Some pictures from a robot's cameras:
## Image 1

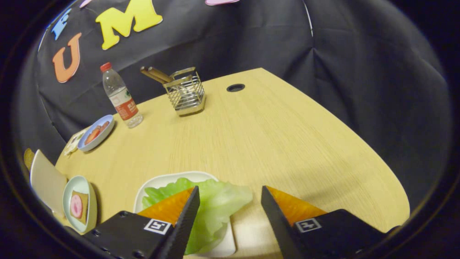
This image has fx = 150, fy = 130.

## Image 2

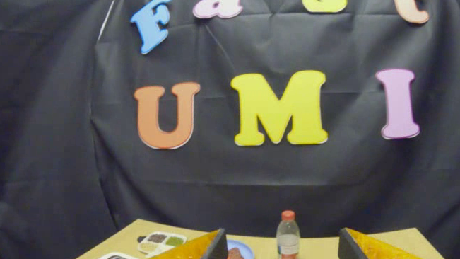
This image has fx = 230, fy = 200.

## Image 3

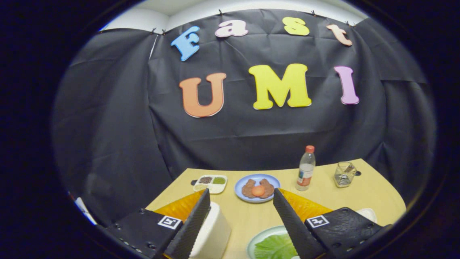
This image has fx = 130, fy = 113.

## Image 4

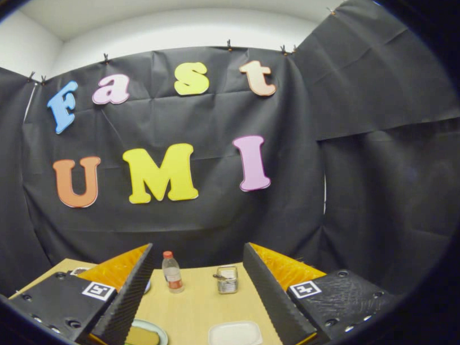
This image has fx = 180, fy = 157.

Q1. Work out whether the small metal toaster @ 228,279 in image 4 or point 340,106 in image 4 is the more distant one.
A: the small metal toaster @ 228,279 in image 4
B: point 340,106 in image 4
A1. B

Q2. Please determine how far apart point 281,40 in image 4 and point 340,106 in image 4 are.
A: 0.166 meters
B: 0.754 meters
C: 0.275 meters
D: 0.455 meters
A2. B

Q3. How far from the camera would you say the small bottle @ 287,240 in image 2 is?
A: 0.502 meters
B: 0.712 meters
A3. A

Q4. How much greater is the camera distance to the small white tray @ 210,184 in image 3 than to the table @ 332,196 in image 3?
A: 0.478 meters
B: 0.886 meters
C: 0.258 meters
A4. C

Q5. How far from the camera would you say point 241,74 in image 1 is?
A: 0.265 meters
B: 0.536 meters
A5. B

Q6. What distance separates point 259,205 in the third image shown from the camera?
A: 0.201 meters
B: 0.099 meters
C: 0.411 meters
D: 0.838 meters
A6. C

